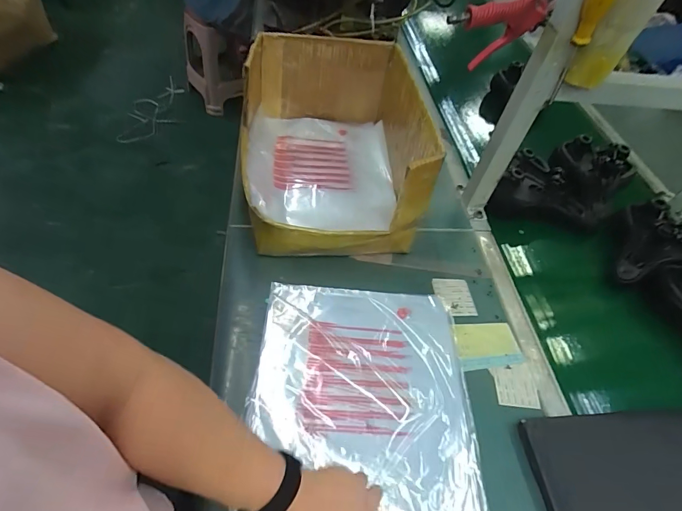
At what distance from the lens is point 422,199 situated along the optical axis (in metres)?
0.63

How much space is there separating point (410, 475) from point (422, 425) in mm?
67

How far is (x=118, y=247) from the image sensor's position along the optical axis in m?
1.52

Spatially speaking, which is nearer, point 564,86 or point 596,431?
point 596,431

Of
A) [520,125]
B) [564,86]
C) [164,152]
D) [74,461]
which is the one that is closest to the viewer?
[74,461]

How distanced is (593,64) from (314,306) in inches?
22.36

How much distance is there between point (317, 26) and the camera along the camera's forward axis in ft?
3.61

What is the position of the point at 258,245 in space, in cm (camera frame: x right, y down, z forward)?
(-14.6, -1.8, 68.3)

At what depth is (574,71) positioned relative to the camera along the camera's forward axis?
59.2 cm

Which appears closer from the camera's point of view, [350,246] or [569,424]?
[569,424]

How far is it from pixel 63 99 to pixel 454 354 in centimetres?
188.0

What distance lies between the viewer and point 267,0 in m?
1.18

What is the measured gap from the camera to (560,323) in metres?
1.17

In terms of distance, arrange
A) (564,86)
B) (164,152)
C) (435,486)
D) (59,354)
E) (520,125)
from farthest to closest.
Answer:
(164,152)
(520,125)
(564,86)
(435,486)
(59,354)

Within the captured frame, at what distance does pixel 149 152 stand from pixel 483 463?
1764mm

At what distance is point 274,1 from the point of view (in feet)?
3.80

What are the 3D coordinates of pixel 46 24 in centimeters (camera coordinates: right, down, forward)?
(-123.2, -96.8, 161.7)

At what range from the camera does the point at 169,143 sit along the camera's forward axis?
174.8 cm

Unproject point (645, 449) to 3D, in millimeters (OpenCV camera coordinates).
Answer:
(404, 257, 517)

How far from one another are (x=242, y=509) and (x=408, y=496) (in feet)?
0.77

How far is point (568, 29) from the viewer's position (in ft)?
1.80

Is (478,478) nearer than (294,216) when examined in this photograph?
Yes

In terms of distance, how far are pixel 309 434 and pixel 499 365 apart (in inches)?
12.75
